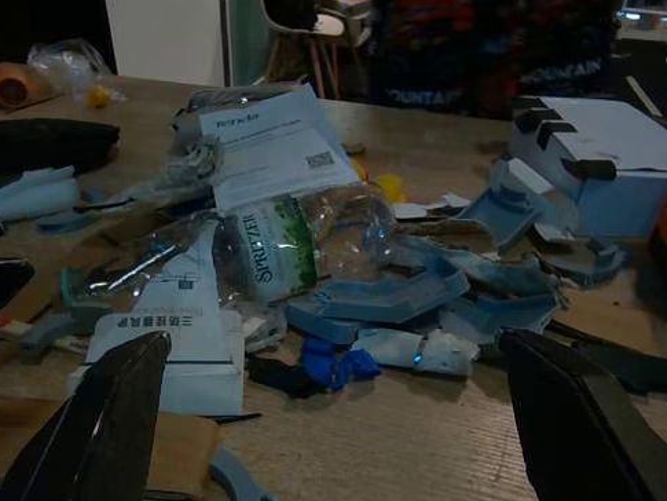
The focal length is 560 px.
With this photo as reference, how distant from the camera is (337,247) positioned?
34.3 centimetres

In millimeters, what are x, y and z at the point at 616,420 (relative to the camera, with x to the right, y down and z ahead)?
(37, 23, 76)

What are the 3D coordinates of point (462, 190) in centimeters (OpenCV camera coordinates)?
(10.7, -4.9, 47.7)

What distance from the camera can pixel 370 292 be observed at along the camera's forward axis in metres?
0.324

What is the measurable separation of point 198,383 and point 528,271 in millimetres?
185

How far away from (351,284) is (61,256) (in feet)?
0.639

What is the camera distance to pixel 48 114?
1.976 ft

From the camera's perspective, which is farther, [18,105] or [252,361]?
[18,105]

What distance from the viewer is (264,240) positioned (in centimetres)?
31.5

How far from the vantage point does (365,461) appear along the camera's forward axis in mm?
244

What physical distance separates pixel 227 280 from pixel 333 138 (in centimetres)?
14.3

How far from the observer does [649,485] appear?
0.067 metres

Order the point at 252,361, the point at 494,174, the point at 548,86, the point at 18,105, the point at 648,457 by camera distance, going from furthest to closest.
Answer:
the point at 548,86
the point at 18,105
the point at 494,174
the point at 252,361
the point at 648,457

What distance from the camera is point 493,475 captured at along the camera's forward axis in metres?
0.241

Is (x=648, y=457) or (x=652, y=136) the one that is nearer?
(x=648, y=457)

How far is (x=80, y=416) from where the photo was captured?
74mm

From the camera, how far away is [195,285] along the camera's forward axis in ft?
0.893

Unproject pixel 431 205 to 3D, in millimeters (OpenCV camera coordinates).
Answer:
(75, -34, 443)

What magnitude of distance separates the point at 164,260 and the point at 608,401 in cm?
27.2

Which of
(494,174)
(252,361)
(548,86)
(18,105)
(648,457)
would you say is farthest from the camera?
(548,86)

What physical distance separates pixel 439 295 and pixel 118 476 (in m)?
0.244

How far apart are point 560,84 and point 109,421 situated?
811 millimetres

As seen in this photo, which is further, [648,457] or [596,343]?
[596,343]
